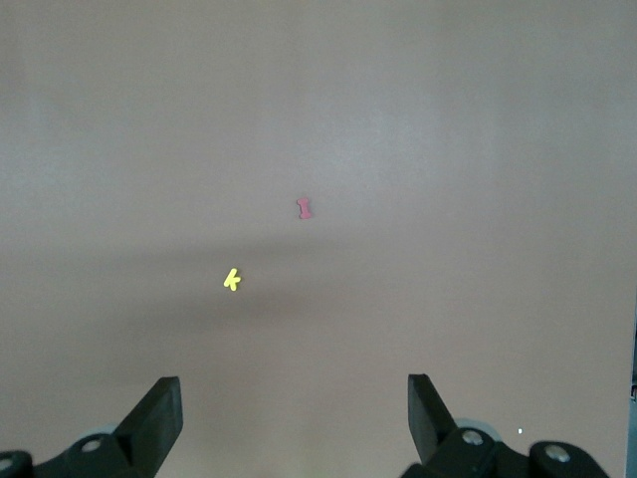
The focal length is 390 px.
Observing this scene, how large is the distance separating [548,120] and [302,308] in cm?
49.3

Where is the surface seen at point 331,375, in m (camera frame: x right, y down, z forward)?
(0.019, 0.230, 0.655)

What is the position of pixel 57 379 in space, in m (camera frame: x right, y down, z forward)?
(-0.447, 0.237, 0.648)

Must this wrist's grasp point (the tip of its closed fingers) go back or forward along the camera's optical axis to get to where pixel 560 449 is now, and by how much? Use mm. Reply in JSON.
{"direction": "back", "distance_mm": 71}

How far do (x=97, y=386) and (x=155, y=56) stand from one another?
0.55m

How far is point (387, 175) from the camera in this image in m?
0.61

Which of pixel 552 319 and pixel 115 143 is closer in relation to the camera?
pixel 115 143

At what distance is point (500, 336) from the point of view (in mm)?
649

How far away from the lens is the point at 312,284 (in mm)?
633

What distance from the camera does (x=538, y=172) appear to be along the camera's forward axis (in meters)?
0.61

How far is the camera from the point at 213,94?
0.59 m

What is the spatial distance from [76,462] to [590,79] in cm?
75.4

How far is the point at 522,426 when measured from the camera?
0.67 meters

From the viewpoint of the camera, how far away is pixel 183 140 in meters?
0.60

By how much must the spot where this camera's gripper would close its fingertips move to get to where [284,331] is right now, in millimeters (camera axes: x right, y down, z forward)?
(-50, 91, 479)

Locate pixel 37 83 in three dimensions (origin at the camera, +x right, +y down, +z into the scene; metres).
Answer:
(-0.431, -0.240, 0.581)

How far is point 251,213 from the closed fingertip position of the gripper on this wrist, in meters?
0.47

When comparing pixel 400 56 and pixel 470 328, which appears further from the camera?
pixel 470 328

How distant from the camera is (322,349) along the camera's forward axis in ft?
2.13

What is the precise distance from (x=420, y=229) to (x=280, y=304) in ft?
0.85

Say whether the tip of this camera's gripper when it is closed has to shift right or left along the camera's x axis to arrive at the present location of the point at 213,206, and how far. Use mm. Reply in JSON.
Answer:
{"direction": "left", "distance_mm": 159}

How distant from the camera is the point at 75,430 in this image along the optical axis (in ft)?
2.17

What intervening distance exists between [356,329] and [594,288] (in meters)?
0.41

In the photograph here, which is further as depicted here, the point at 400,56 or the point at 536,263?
the point at 536,263

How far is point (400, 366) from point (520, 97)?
47.5 cm
